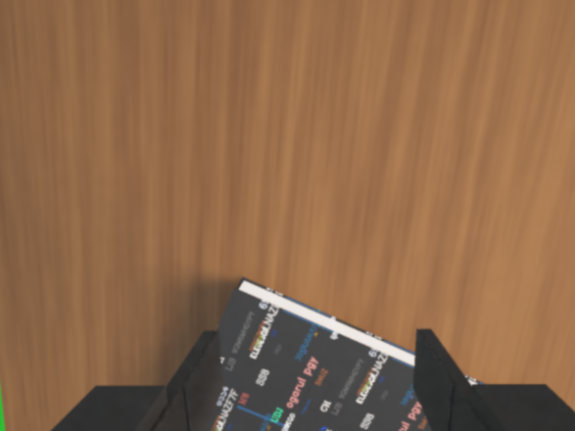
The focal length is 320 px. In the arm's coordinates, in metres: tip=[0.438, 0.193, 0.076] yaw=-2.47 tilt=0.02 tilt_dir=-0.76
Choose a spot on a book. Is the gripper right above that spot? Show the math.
Book: pixel (311, 394)
Going straight down, the gripper lands at: (316, 270)
Error right in the image ≈ -0.003 m
Error up in the image ≈ -0.062 m
Image right, in the arm's axes = (cos(yaw), sin(yaw)) = (cos(-2.47), sin(-2.47)) = (-0.783, -0.622)
Image up, in the arm's axes = (-sin(yaw), cos(yaw)) = (0.622, -0.783)
Move = error right * image right + error up * image up = -0.003 * (-0.783, -0.622) + (-0.062) * (0.622, -0.783) = (-0.036, 0.050) m
New position = tip + move = (0.438, 0.193) + (-0.036, 0.050) = (0.402, 0.243) m
Distance to move = sqrt((-0.036)^2 + 0.050^2) = 0.062 m
Lined up (within 0.02 m)? 0.062 >= 0.02, so no
